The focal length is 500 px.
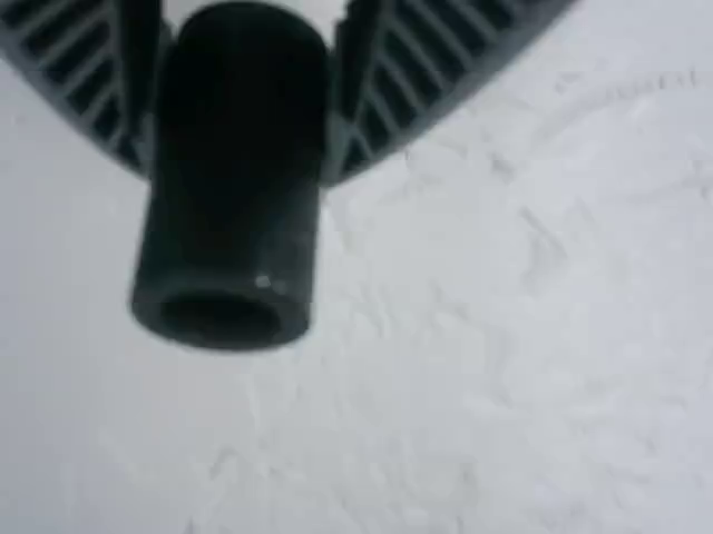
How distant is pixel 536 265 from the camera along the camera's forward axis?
0.704ft

